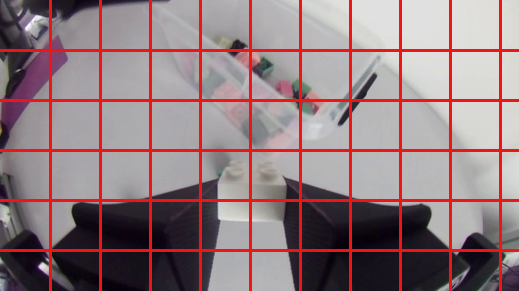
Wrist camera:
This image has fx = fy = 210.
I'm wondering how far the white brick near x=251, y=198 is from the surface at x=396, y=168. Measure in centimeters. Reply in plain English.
About 36 cm, straight-line.
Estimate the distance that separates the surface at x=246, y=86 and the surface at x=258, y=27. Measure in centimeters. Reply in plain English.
Straight line: 23 cm.
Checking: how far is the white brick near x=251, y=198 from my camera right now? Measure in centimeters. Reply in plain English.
That's 9 cm.
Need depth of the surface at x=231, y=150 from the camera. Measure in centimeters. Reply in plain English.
That's 31 cm.
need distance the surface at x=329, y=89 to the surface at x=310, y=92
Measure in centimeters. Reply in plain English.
The distance is about 3 cm.
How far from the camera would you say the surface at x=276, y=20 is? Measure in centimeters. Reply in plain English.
That's 29 cm.
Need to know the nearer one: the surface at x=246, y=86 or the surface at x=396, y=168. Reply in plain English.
the surface at x=246, y=86
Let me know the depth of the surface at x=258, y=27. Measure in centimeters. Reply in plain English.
Somewhere near 32 cm.
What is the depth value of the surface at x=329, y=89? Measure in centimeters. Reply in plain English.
I'd estimate 31 cm.
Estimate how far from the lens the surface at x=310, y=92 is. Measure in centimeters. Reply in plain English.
33 cm.
